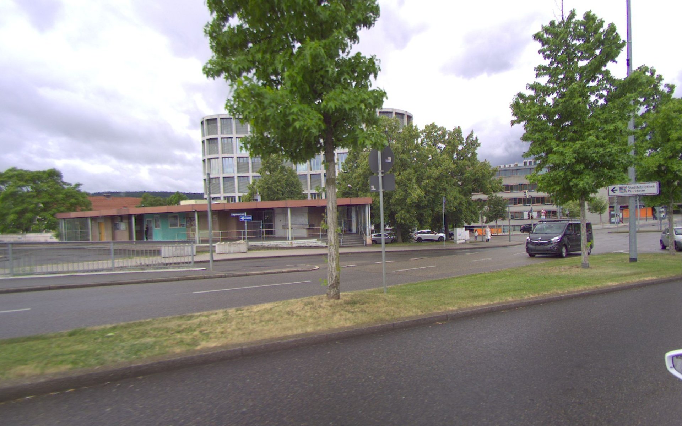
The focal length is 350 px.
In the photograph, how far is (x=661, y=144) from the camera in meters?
14.4

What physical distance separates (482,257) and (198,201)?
20.9 metres

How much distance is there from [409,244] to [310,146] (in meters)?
22.9

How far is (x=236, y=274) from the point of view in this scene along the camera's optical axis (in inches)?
483

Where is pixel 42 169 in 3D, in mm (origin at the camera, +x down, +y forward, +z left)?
(-5330, 42258, 36388)

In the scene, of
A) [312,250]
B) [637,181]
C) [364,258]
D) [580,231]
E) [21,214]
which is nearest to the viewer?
[580,231]

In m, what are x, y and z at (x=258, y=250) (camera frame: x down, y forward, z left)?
(2.11, 22.09, 5.38)

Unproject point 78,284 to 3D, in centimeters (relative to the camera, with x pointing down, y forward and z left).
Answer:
(185, 975, 740)

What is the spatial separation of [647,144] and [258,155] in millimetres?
17155

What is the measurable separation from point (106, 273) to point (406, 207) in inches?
879

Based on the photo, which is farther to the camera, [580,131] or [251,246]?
[251,246]

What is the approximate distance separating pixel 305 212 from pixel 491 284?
23.0 metres

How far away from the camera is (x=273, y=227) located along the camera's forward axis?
31299 mm

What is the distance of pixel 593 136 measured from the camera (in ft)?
33.2

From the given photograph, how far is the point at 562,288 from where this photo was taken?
7.10 m

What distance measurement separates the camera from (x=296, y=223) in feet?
97.4

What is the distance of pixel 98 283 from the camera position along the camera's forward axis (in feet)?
33.0

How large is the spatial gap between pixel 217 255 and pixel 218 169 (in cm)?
5073

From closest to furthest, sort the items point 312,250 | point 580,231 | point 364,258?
point 580,231
point 364,258
point 312,250

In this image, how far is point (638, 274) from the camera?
910 centimetres

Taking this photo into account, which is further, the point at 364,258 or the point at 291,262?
the point at 364,258

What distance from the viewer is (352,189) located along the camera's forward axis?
3764cm

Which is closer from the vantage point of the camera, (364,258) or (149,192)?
(364,258)
